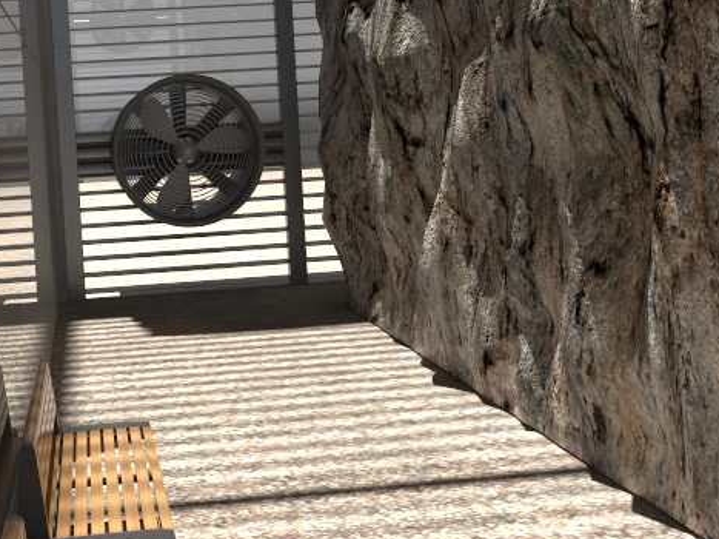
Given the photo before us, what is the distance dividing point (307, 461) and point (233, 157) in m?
7.38

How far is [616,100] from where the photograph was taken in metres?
6.50

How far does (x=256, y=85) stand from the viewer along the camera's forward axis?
1550cm

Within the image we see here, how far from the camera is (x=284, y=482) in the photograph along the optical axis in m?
7.17

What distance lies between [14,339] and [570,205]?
9.63 feet

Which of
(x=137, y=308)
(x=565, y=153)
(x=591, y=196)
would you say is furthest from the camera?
(x=137, y=308)

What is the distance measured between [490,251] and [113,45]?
7.54 meters

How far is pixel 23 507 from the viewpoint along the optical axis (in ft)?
15.5

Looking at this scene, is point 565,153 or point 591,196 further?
point 565,153

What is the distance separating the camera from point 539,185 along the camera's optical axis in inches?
310

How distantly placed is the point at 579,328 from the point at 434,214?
268 centimetres

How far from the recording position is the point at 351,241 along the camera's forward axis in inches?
509

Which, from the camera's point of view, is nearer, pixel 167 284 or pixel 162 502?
pixel 162 502

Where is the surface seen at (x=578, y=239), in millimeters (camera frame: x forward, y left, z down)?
(7022, -1096, -157)

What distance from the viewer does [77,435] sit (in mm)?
6438

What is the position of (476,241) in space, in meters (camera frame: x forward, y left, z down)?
(9.05, -0.76, -0.19)

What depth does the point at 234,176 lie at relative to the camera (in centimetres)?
1572

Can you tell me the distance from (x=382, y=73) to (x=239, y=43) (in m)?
5.64

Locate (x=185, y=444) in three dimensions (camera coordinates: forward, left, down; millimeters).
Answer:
(8112, 1031, 1031)

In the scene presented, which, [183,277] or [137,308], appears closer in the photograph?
[137,308]

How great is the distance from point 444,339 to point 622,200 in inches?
122

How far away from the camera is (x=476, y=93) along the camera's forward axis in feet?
28.7

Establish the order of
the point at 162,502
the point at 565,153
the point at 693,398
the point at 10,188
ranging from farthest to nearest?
the point at 565,153 > the point at 10,188 > the point at 693,398 > the point at 162,502
